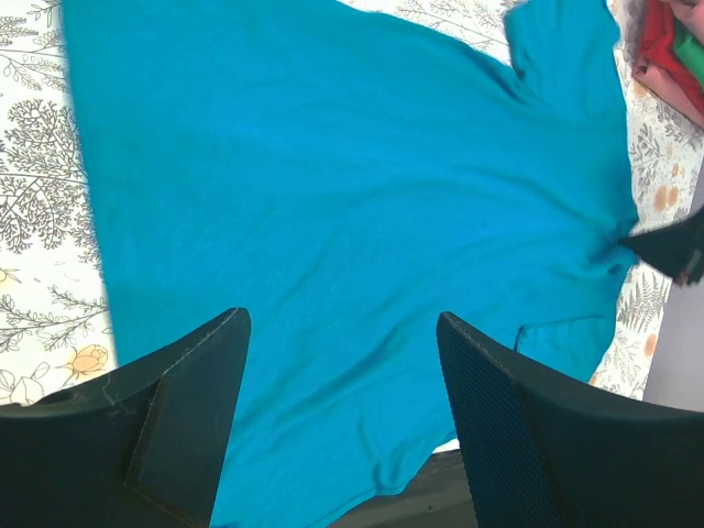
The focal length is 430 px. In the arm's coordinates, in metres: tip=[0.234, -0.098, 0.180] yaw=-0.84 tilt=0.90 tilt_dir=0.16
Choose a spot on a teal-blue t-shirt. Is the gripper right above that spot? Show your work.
Teal-blue t-shirt: at (319, 165)
Where the gripper would land: (201, 261)
Offset right in the picture ~ 0.086 m
Offset up in the picture ~ 0.065 m
Picture right, in the arm's axes = (cos(yaw), sin(yaw)) = (cos(-0.84), sin(-0.84)) = (0.667, -0.745)
Picture up, in the arm's axes = (-sin(yaw), cos(yaw)) = (0.745, 0.667)
Move = offset right * picture right + offset up * picture up = 0.086 * (0.667, -0.745) + 0.065 * (0.745, 0.667) = (0.106, -0.021) m
Target = tip + move = (0.234, -0.098) + (0.106, -0.021) = (0.340, -0.119) m
Distance to move = sqrt(0.106**2 + (-0.021)**2) = 0.108 m
Lined up (within 0.02 m)? 0.108 >= 0.02, so no
